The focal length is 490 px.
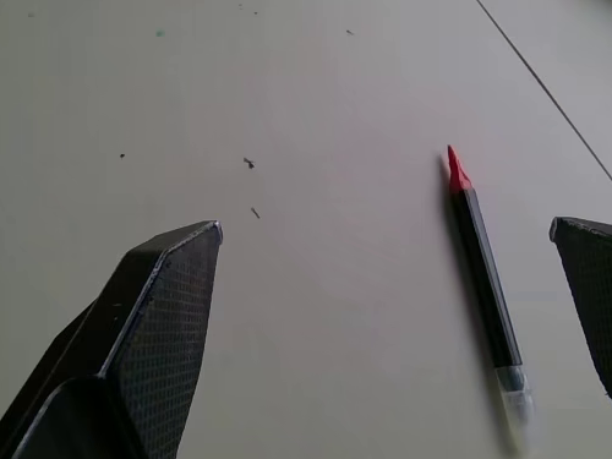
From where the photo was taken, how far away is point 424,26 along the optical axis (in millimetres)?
286

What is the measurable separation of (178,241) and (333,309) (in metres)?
0.122

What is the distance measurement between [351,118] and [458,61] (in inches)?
3.48

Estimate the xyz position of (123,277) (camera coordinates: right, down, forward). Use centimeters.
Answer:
(-2.7, 0.7, 7.2)

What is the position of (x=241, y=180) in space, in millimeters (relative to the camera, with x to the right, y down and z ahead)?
(-28, -22, 213)

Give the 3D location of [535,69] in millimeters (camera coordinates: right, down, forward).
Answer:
(144, -101, 295)

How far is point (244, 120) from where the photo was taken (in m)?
0.227

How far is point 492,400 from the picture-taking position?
0.196 meters

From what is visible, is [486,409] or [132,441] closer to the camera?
[132,441]

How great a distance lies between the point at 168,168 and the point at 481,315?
0.146 meters

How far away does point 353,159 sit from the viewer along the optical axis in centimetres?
23.3

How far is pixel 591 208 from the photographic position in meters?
0.257

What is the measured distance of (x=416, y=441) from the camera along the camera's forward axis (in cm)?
18.2

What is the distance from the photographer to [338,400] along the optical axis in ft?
0.597

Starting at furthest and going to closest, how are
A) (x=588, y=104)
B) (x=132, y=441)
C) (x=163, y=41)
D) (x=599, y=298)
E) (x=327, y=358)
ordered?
1. (x=588, y=104)
2. (x=163, y=41)
3. (x=327, y=358)
4. (x=599, y=298)
5. (x=132, y=441)

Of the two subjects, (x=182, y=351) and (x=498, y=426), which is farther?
(x=498, y=426)

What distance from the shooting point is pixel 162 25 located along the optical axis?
0.783 ft

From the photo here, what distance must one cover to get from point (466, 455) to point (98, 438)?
162 millimetres

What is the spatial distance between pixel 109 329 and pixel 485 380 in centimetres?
17.6

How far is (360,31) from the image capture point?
0.271 metres

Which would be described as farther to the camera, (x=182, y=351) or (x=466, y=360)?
(x=466, y=360)

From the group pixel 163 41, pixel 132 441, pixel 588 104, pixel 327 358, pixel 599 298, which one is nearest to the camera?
pixel 132 441

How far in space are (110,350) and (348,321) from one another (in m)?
0.144
